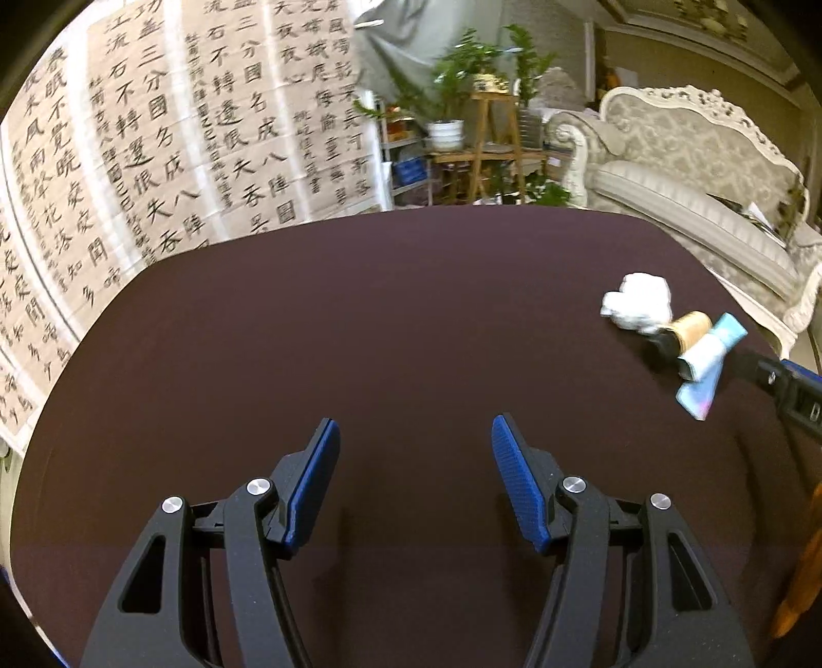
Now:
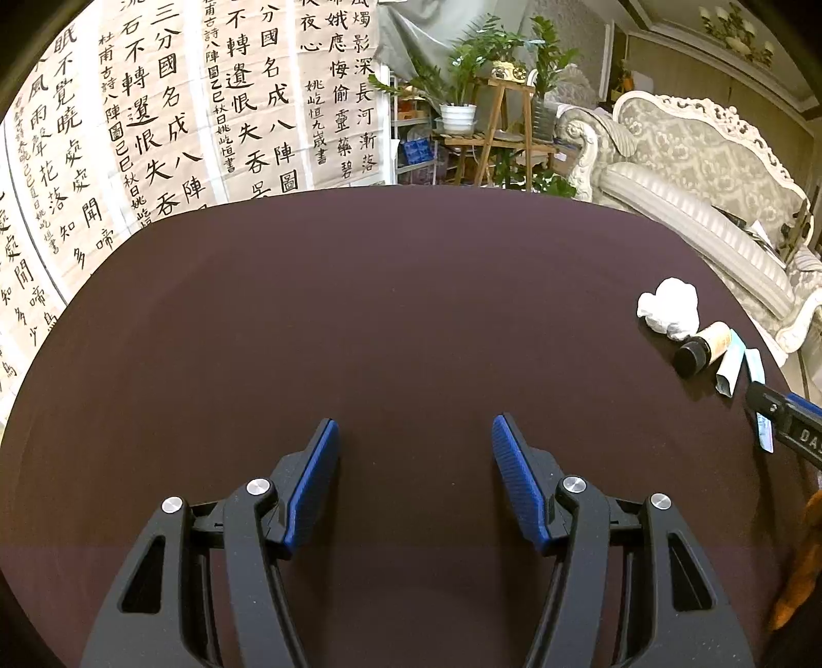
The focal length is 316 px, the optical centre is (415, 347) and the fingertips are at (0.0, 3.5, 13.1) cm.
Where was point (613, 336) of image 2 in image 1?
[595, 337]
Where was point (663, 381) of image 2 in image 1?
[640, 376]
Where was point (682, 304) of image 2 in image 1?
[650, 297]
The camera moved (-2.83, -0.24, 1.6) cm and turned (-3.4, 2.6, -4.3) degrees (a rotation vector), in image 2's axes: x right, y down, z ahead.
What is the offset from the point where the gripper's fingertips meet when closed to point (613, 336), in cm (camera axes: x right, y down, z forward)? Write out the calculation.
Match in image 1: (595, 337)
Lens distortion: too large to triangulate
Estimated depth ≈ 17.2 cm
Right of the camera ≈ 12.5 cm
Down from the camera ≈ -0.7 cm
Offset = (right, down, depth) − fingertips = (12.5, -0.7, 17.2) − (0.0, 3.5, 13.1) = (12.5, -4.2, 4.1) cm
Would the fingertips close on that exact spot? no
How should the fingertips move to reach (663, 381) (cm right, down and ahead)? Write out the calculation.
Match in image 1: (640, 376)
Lens distortion: too large to triangulate
Estimated depth ≈ 14.8 cm
Right of the camera ≈ 15.1 cm
Down from the camera ≈ 2.1 cm
Offset = (right, down, depth) − fingertips = (15.1, 2.1, 14.8) − (0.0, 3.5, 13.1) = (15.1, -1.4, 1.7) cm
Would the fingertips close on that exact spot? no
